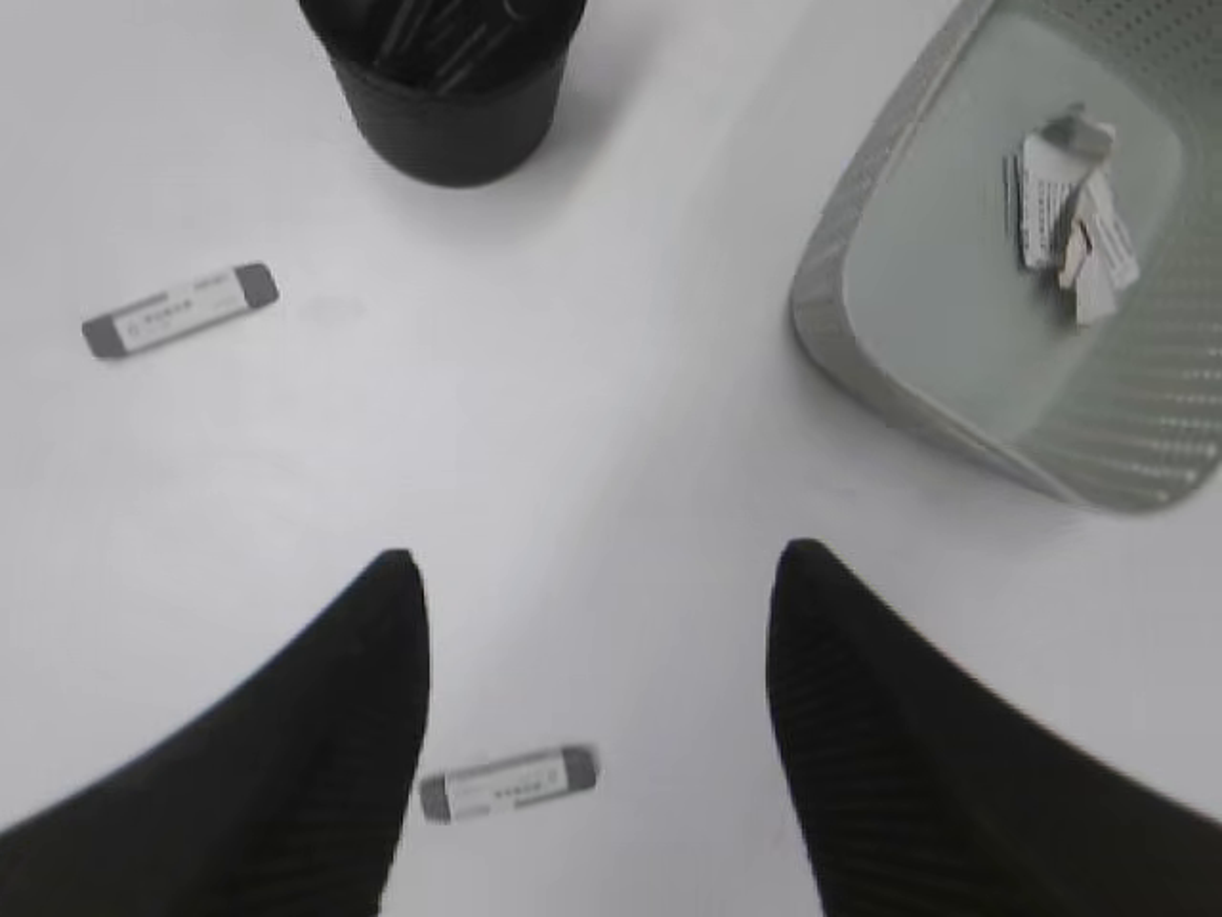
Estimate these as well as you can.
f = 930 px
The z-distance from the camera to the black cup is 307mm.
